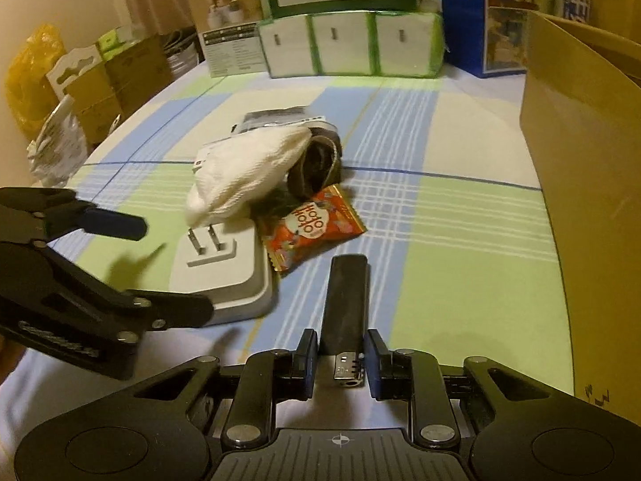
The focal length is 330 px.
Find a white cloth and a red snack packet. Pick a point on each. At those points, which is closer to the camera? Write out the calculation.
White cloth: at (241, 170), depth ≈ 18.9 cm
Red snack packet: at (324, 218), depth ≈ 21.9 cm
Comparison: 18.9 < 21.9
Closer: white cloth
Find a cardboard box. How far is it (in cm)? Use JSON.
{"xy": [607, 116], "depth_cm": 11.2}
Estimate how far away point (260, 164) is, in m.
0.190
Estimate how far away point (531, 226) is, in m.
0.215
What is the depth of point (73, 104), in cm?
79.1
